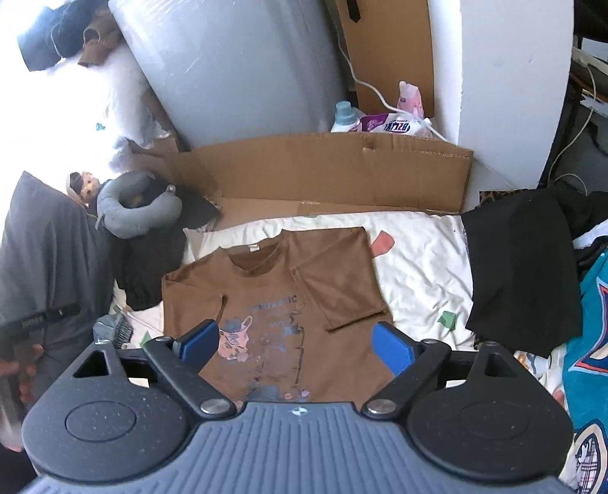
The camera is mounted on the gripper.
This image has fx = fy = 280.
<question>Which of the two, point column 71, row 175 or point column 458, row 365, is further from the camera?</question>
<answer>point column 71, row 175</answer>
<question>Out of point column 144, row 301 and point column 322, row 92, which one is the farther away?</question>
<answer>point column 144, row 301</answer>
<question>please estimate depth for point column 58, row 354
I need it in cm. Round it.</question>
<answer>59</answer>
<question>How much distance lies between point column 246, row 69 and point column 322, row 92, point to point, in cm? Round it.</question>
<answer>19</answer>
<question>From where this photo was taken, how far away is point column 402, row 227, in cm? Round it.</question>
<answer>64</answer>
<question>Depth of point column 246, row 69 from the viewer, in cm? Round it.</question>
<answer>54</answer>
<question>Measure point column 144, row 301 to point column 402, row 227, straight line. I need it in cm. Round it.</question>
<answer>70</answer>
